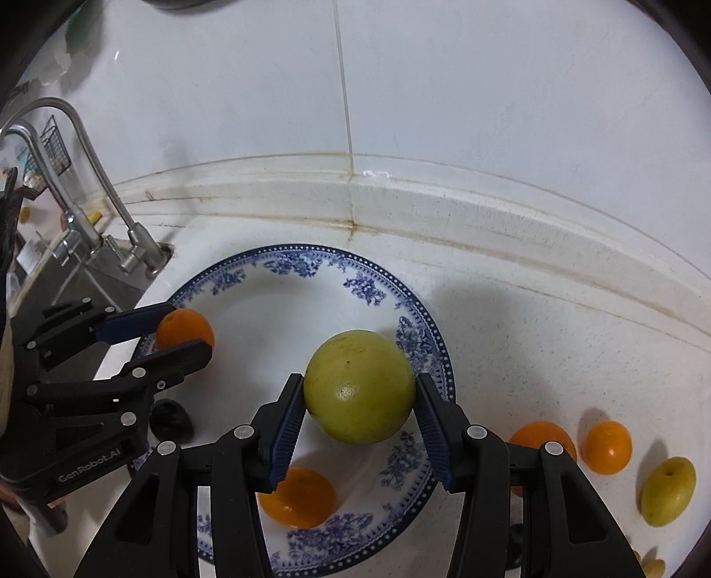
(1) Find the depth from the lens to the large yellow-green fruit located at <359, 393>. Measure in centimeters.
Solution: Estimated at 9.6 cm.
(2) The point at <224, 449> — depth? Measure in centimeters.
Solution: Roughly 6.5 cm from the viewpoint.
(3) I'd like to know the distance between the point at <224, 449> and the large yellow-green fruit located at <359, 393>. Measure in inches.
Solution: They're about 2.0 in apart.
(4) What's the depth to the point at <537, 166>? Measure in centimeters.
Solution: It's roughly 13.9 cm from the lens.
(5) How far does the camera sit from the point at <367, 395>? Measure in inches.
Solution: I'd estimate 3.8 in.
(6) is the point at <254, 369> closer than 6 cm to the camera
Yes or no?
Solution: no
